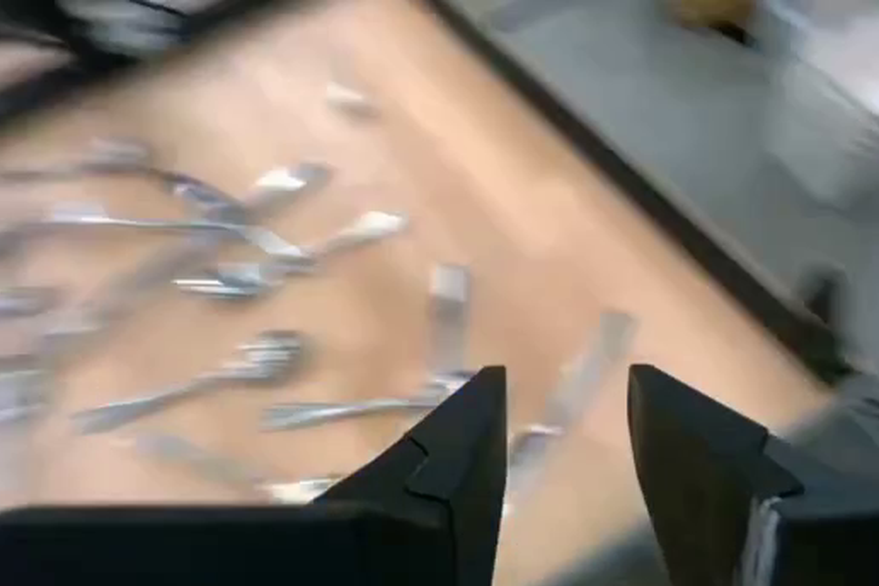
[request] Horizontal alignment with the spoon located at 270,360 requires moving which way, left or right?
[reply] left
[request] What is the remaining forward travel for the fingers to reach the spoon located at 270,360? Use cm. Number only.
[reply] 30.1
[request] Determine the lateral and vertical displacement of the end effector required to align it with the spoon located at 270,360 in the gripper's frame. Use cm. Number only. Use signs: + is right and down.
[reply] [-20.7, 14.2]
